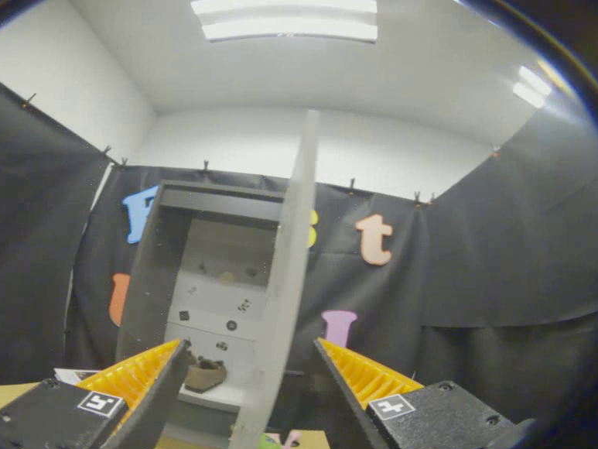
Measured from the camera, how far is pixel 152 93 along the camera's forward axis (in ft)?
6.007

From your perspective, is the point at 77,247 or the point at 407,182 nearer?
the point at 77,247

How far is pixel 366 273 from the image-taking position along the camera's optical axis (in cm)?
107.1

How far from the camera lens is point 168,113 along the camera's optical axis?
215.2cm

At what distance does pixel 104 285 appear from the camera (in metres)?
0.928

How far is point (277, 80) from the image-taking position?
1.767 meters

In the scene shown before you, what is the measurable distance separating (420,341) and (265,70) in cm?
230.6

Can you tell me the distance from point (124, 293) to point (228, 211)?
0.801 m

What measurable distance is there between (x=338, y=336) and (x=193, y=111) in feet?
8.216

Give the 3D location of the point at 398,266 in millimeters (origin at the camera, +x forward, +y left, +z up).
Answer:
(1060, -460, -205)

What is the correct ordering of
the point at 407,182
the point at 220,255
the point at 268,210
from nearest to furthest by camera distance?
the point at 268,210, the point at 220,255, the point at 407,182

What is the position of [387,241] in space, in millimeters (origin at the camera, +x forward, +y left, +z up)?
(1121, -423, -80)

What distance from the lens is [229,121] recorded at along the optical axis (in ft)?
6.532

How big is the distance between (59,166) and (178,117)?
1539 mm

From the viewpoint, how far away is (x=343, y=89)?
5.840 feet

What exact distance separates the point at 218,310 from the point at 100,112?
1.950 meters

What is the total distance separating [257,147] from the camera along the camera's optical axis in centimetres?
181.4

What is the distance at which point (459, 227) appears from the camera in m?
0.898

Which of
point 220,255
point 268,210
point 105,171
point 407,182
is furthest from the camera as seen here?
point 407,182

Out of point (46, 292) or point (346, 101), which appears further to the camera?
point (346, 101)

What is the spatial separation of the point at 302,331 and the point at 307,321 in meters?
0.055

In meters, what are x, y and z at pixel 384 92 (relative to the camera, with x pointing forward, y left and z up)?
(1.711, -0.788, 1.266)

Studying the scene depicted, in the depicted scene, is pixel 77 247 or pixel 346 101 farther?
pixel 346 101
